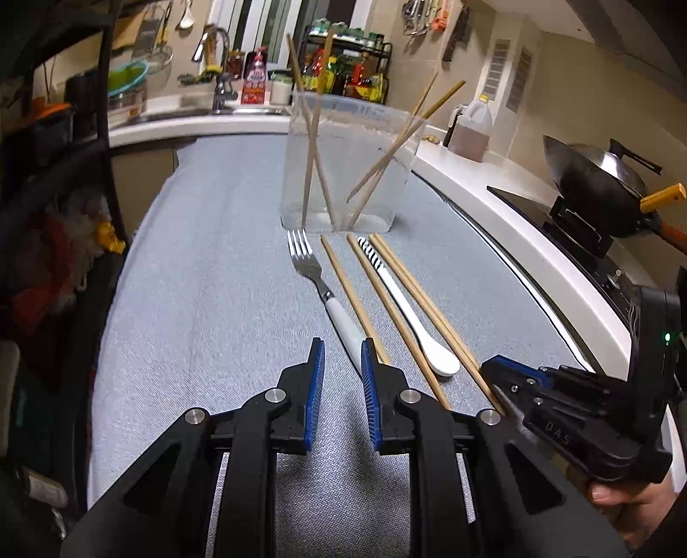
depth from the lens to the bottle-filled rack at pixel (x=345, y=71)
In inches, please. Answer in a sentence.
The bottle-filled rack at pixel (x=345, y=71) sits 36.5 in from the camera.
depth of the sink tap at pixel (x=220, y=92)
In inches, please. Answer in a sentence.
The sink tap at pixel (x=220, y=92) sits 30.8 in from the camera.
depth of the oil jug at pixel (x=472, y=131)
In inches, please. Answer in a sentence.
The oil jug at pixel (x=472, y=131) sits 27.9 in from the camera.
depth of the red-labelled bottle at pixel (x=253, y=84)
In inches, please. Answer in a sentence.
The red-labelled bottle at pixel (x=253, y=84) sits 34.1 in from the camera.
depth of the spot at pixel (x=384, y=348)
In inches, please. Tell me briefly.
The spot at pixel (x=384, y=348) sits 7.7 in from the camera.
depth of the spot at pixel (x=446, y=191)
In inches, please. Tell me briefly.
The spot at pixel (x=446, y=191) sits 18.4 in from the camera.
